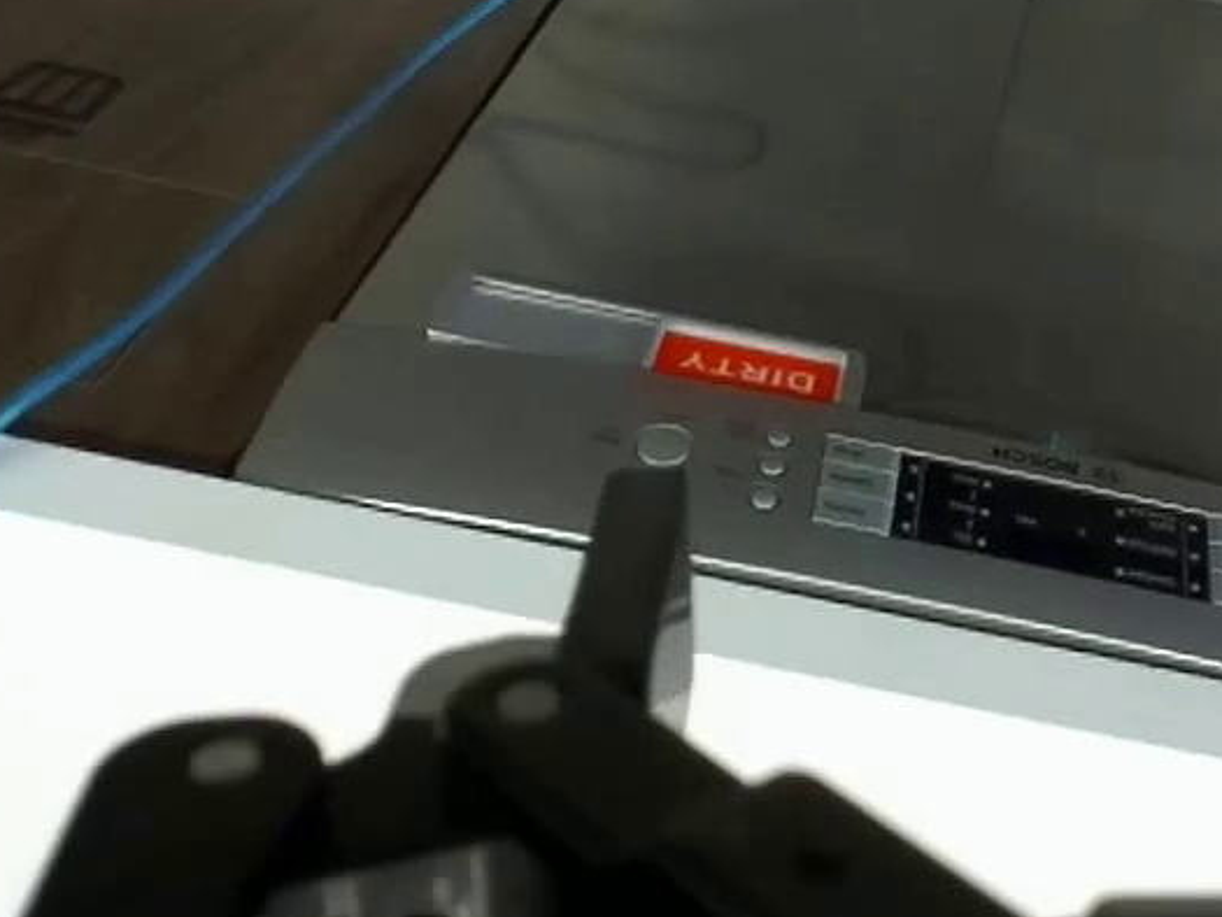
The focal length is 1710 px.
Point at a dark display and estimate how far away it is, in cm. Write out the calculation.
Pixel: (1097, 536)
Endpoints: (896, 492), (1206, 558)
Size in pixels = √((1206 - 896)² + (558 - 492)²) = 317 px
Physical size ≈ 11.8 cm
Depth = focal length × physical size / size in pixels = 1710 × 11.8 / 317 = 63.7 cm
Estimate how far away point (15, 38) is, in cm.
89.2
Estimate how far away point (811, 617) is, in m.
0.59
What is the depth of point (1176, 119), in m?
1.01
